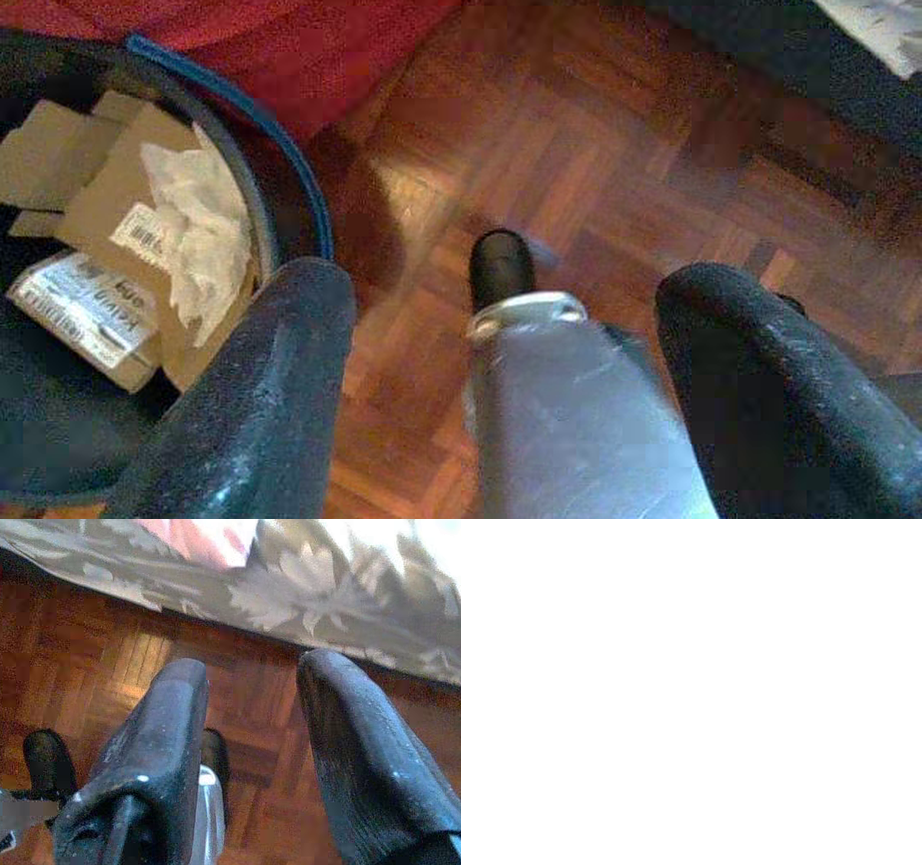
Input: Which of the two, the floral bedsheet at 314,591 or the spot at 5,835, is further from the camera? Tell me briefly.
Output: It's the spot at 5,835.
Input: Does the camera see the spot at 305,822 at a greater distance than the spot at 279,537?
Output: Yes.
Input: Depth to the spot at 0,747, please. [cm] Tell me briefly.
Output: The camera is 66.9 centimetres from the spot at 0,747.
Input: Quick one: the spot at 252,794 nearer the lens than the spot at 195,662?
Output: No.
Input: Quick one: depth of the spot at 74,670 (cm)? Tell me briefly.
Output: Depth: 66.3 centimetres.
